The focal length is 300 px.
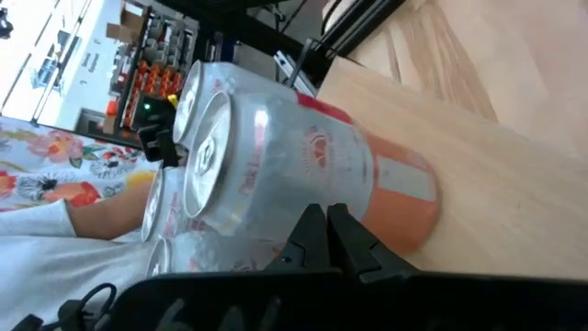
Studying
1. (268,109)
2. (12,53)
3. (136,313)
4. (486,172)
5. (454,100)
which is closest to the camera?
(136,313)

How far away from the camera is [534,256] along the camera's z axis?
0.397 feet

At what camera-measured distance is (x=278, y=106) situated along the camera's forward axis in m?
0.121

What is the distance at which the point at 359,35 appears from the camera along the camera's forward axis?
0.501 metres

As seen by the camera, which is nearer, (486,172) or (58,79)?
(486,172)

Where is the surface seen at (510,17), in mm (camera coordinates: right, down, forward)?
(218, -153, 300)

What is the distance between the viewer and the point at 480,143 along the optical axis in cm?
15.2

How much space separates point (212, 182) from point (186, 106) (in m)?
0.099

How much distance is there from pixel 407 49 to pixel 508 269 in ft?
1.180

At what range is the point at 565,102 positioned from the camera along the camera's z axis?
0.805 ft

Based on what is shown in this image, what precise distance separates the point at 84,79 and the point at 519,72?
368.3cm

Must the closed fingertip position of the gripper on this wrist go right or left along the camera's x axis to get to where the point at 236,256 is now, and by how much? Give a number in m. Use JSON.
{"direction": "left", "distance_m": 0.042}

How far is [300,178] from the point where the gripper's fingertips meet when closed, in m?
0.017

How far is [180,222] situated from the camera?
191 millimetres

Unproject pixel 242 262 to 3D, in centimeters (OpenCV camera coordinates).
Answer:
(-2.8, 4.9, 15.2)

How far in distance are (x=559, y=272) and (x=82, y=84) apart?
12.306ft

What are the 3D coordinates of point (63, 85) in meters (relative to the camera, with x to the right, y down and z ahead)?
(-2.292, -0.808, 2.880)

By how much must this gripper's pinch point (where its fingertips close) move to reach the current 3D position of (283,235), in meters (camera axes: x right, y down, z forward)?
(-0.016, 0.010, 0.015)

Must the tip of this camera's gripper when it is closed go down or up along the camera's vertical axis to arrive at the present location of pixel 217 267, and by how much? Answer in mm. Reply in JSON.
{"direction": "down", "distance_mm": 30}

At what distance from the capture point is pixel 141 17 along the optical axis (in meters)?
3.321

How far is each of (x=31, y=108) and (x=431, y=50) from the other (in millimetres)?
3543

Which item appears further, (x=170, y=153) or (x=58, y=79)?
(x=58, y=79)

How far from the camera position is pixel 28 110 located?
106.27 inches

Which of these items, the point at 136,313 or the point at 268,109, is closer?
the point at 136,313

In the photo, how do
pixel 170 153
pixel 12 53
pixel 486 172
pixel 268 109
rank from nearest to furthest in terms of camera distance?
pixel 268 109 → pixel 486 172 → pixel 170 153 → pixel 12 53

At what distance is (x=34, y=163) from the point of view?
169.5cm

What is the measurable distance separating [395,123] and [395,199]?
3.14 inches
